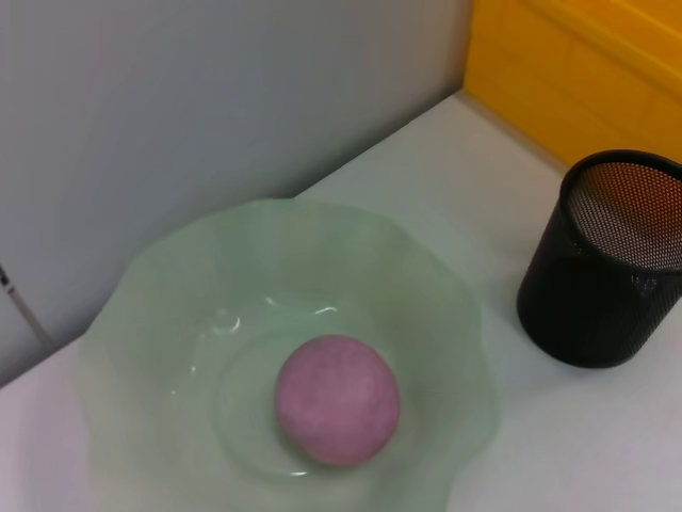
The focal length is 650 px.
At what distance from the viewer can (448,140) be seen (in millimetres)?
506

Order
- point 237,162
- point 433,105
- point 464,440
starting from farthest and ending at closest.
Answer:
point 433,105, point 237,162, point 464,440

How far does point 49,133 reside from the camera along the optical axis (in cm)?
32.1

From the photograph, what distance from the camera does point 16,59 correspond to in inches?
11.28

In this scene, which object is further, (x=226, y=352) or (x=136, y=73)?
(x=226, y=352)

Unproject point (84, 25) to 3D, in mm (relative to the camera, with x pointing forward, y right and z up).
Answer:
(297, -113, 106)

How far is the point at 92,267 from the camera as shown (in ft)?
1.303

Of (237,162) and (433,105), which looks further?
(433,105)

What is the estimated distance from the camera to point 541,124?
0.483 meters

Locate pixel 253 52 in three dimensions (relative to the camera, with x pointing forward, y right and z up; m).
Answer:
(0.374, -0.046, 0.118)

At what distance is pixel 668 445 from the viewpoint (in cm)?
36.2

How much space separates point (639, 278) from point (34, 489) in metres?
0.331

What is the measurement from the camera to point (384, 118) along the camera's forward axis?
0.506m

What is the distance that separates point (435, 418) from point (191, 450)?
0.135 m

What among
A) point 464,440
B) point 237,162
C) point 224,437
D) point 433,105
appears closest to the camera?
point 464,440

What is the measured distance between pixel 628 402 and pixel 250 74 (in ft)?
0.953

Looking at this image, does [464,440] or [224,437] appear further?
[224,437]

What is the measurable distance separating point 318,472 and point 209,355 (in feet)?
0.315

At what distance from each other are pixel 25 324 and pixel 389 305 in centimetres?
21.8

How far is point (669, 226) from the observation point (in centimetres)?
36.8

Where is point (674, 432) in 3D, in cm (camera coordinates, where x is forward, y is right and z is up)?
(36.6, 19.0, -9.7)

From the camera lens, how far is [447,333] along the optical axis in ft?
1.168

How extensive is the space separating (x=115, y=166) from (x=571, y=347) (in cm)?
27.8
